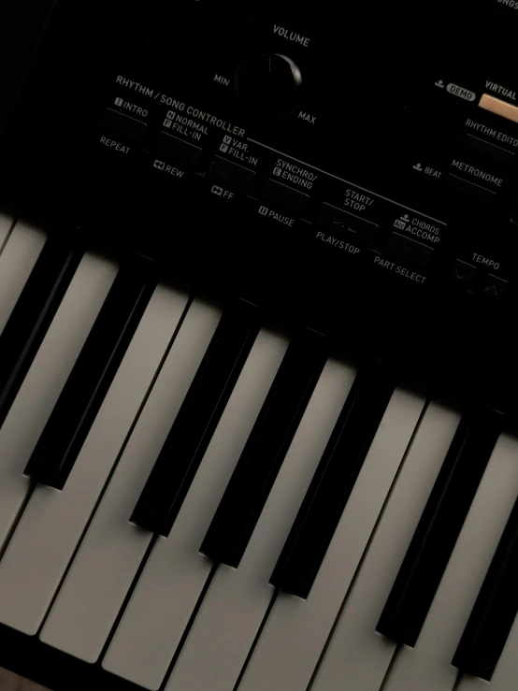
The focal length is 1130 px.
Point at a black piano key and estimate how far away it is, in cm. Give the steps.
Location: (438, 526)
Edges: (394, 639), (487, 410)
Apparent size = sqrt((487 - 394)^2 + (639 - 410)^2) = 247 px
Actual size ≈ 8.7 cm
Distance = focal length * actual size / apparent size = 1130 * 8.7 / 247 = 39.8 cm
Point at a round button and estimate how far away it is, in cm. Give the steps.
Location: (269, 84)
Edges: (236, 73), (300, 95)
Apparent size = sqrt((300 - 236)^2 + (95 - 73)^2) = 68 px
Actual size ≈ 2.4 cm
Distance = focal length * actual size / apparent size = 1130 * 2.4 / 68 = 39.9 cm
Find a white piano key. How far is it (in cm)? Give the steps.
Location: (119, 502)
Edges: (68, 651), (203, 303)
Apparent size = sqrt((203 - 68)^2 + (651 - 303)^2) = 373 px
Actual size ≈ 13.0 cm
Distance = focal length * actual size / apparent size = 1130 * 13.0 / 373 = 39.4 cm
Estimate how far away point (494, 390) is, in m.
0.405
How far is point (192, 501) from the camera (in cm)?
39.5
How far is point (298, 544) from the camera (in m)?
0.394
